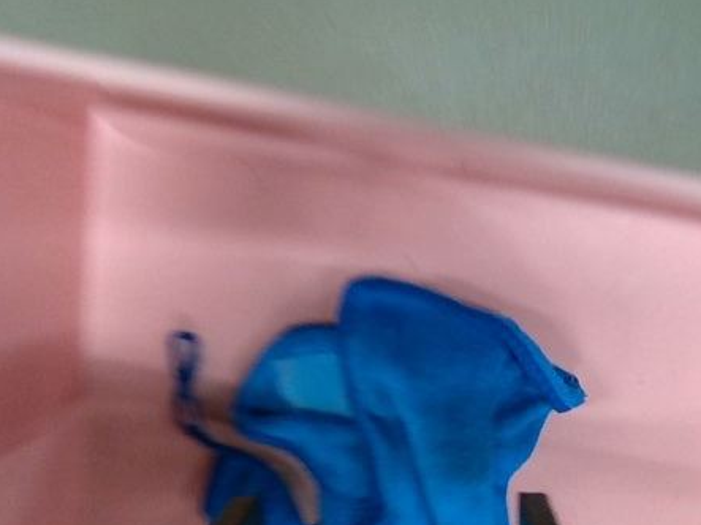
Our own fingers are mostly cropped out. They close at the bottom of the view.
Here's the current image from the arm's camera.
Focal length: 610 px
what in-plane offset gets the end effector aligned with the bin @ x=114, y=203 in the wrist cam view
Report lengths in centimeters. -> left by 10.5, up by 8.7
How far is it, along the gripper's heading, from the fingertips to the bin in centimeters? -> 7.4
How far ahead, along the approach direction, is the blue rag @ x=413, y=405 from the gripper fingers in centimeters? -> 4.5
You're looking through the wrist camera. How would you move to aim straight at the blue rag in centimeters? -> right by 0.6, up by 1.8
